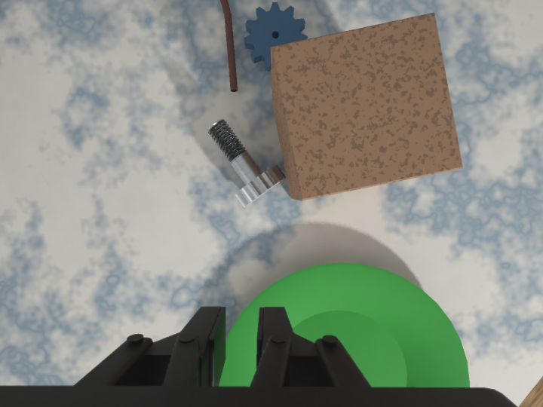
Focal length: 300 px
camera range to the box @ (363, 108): 5.5 inches
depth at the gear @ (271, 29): 8.8 inches
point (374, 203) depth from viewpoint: 9.2 inches
